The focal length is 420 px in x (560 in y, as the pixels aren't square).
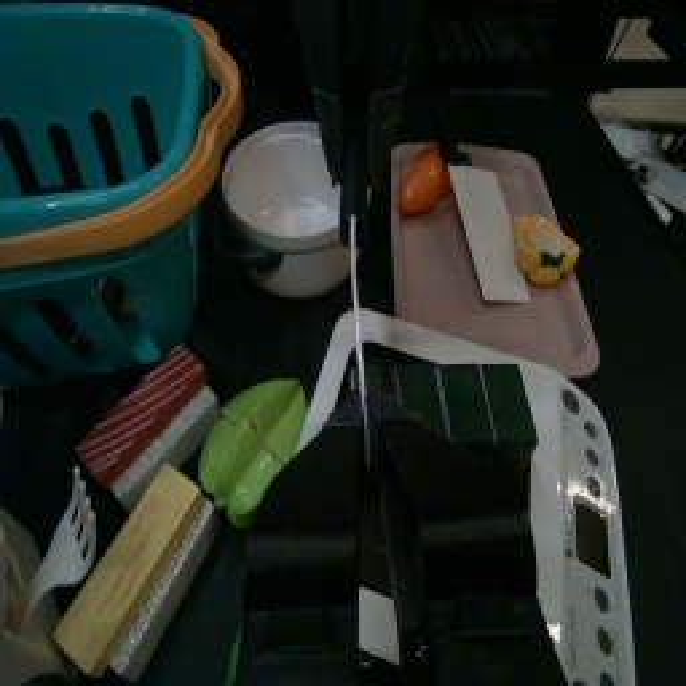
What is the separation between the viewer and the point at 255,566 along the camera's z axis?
0.229ft

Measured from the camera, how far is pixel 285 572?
0.070m
